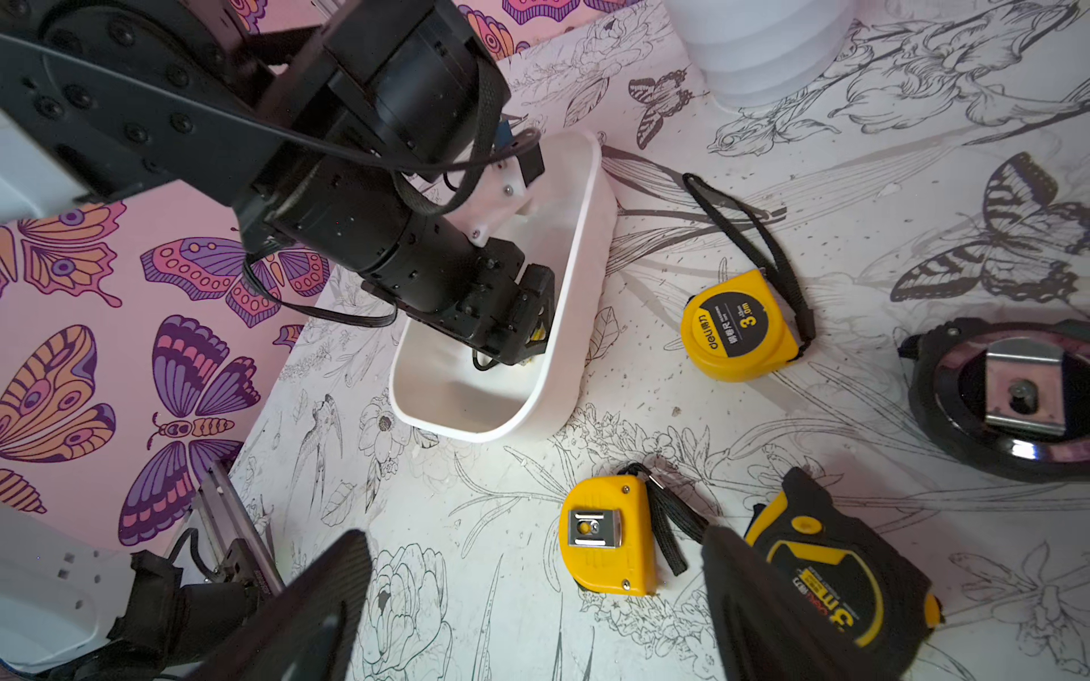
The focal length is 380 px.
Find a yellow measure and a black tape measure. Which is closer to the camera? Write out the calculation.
Yellow measure: at (736, 334), depth ≈ 21.9 cm
Black tape measure: at (849, 573), depth ≈ 15.1 cm
Comparison: 15.1 < 21.9
Closer: black tape measure
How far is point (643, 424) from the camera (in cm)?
25.7
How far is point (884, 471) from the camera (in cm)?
18.2
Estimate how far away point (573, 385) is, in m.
0.272
